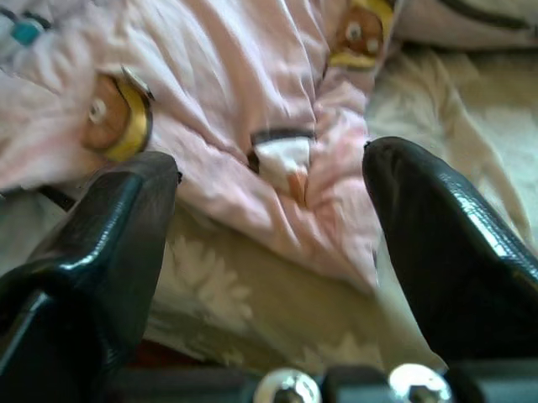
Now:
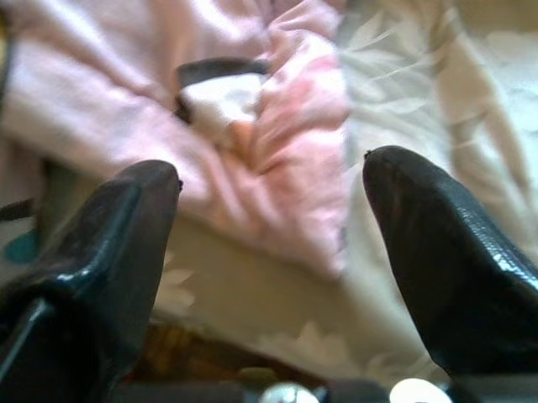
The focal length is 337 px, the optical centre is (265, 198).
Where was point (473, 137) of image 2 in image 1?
[479, 188]
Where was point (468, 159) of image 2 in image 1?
hidden
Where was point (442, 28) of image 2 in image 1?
[448, 105]
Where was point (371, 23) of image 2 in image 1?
[392, 102]
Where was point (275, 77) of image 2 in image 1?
[320, 140]
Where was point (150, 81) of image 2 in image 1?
[231, 143]
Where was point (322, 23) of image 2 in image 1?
[354, 102]
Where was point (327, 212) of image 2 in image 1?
[363, 237]
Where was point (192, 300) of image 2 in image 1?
[250, 312]
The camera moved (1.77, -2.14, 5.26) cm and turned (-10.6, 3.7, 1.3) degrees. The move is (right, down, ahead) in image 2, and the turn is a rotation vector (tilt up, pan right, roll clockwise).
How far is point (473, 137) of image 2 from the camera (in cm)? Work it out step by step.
In image 1: (479, 188)
Lens distortion: small
Corrected for the turn = (479, 188) rotated by (10.6, -3.7, -1.3) degrees = (453, 122)
Disparity in x = 453 − 473 = -20 px
Pixels from centre = 453 − 265 = 188 px
Depth = (focal length × move right − pixels from centre × move ahead) ÷ disparity = (337 × 1.77 − 188 × 5.26) ÷ (-20) = (596.49 − 988.88) ÷ (-20) = -392.39 ÷ (-20) = 19.6 cm
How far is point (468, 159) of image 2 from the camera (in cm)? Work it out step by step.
In image 1: hidden, so can't triangulate
Depth ≈ 18.7 cm
